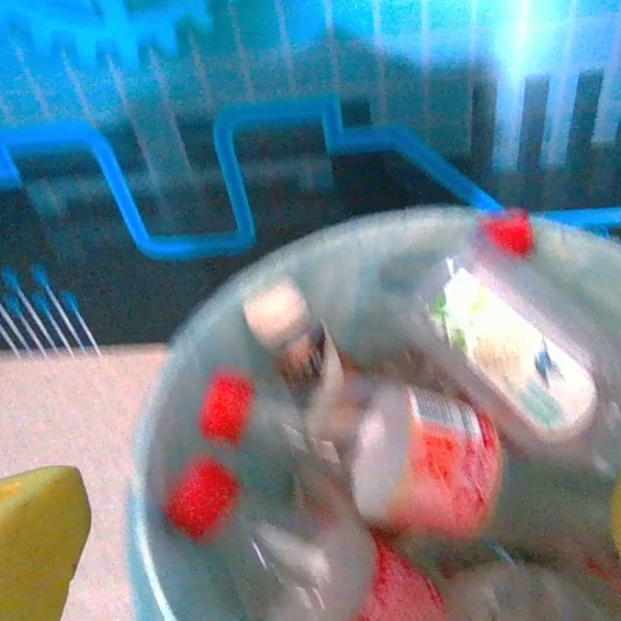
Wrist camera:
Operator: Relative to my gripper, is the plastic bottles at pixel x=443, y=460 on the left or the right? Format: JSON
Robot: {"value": "right"}
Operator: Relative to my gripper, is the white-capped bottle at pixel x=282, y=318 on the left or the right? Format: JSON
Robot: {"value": "left"}
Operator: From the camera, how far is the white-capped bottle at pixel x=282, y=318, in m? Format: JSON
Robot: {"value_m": 0.290}
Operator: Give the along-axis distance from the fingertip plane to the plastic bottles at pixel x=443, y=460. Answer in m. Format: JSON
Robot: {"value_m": 0.112}
